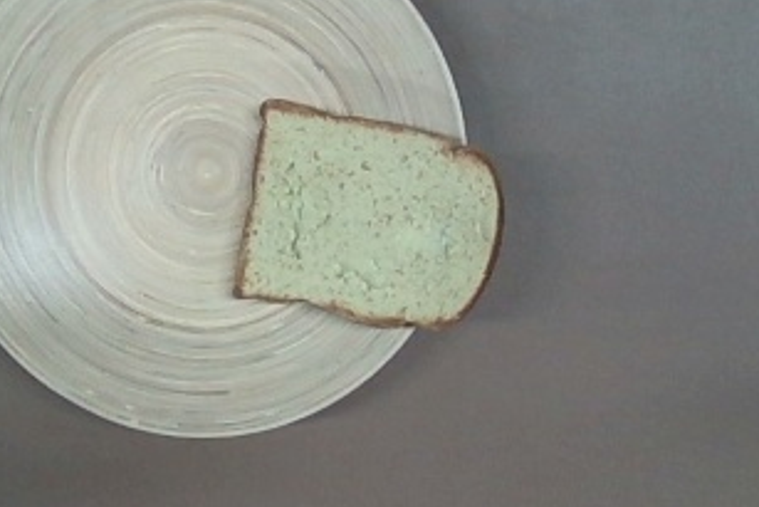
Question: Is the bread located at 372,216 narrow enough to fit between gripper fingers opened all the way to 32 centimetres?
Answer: Yes

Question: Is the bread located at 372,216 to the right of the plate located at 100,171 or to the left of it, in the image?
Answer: Right

